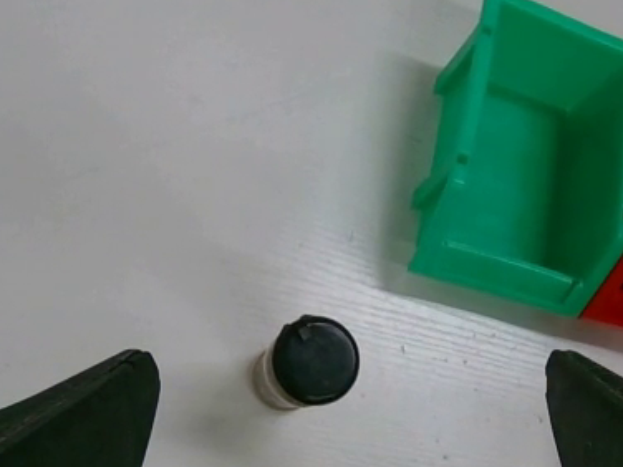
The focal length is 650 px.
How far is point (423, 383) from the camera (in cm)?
41.4
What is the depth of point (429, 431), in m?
0.409
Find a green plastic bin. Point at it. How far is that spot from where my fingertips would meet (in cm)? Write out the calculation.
Where the fingertips would meet: pixel (350, 363), depth: about 14.9 cm
Green plastic bin: pixel (527, 192), depth: about 46.5 cm
Ahead = object depth - fingertip depth = 46.5 - 14.9 = 31.6 cm
Right of the fingertips: about 11.5 cm
Down from the fingertips: about -8.8 cm
Straight-line distance = sqrt(ahead^2 + right^2 + down^2) = sqrt(31.6^2 + 11.5^2 + (-8.8)^2) = 34.8 cm
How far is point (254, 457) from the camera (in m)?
0.375
